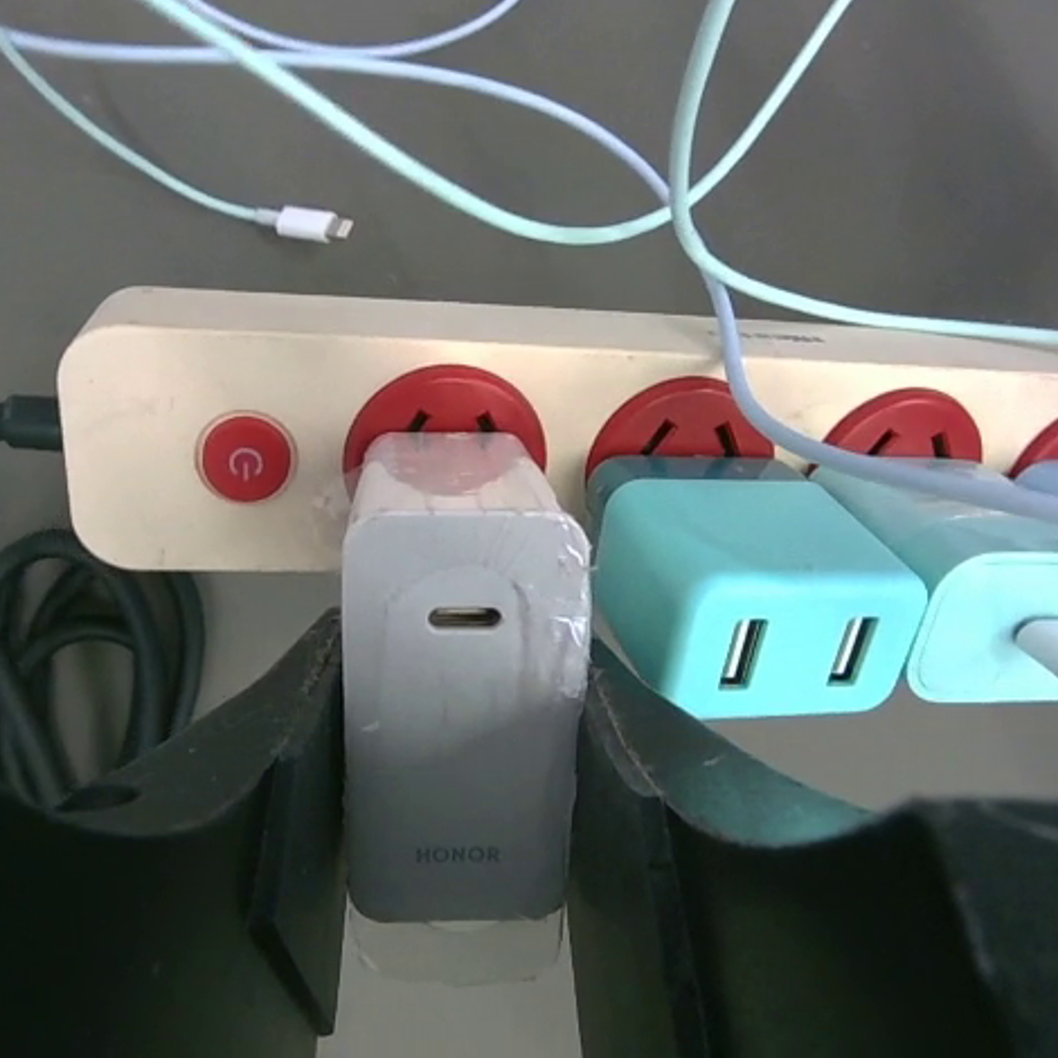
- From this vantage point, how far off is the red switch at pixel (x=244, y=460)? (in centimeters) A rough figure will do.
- 15 centimeters
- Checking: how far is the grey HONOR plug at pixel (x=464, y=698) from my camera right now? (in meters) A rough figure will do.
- 0.11 meters
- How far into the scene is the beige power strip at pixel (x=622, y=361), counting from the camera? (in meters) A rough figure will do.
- 0.15 meters
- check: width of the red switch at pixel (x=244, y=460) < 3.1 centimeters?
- Yes
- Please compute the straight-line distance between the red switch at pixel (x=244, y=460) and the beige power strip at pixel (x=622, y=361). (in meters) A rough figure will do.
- 0.07 meters
